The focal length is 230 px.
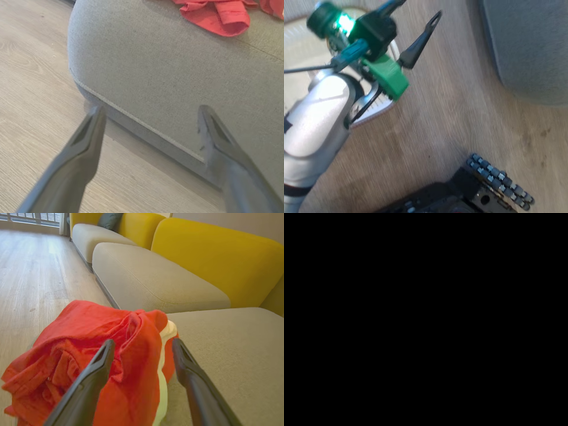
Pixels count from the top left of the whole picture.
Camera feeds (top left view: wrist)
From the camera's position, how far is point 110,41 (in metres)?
0.407

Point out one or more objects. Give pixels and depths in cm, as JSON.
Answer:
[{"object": "rounded seat", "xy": [236, 87], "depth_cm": 33.6}]

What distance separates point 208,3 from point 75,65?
0.988ft

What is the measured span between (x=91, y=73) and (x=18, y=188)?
25.3 centimetres

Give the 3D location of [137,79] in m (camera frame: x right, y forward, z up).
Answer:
(-0.008, 0.416, 0.050)

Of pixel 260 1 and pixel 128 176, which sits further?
pixel 128 176

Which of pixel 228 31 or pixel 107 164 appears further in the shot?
pixel 107 164

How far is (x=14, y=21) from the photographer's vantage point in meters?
0.834

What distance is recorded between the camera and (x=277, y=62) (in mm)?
307

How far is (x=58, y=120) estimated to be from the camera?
0.578m

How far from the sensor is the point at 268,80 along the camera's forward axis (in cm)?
31.5

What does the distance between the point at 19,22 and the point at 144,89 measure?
26.42 inches

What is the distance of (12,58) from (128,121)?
437mm

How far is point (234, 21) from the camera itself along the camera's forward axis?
298 millimetres

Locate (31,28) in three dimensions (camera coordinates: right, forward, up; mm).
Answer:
(-392, 825, 280)

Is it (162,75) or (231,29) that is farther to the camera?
(162,75)

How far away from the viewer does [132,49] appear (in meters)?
0.391

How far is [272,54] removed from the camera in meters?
0.311
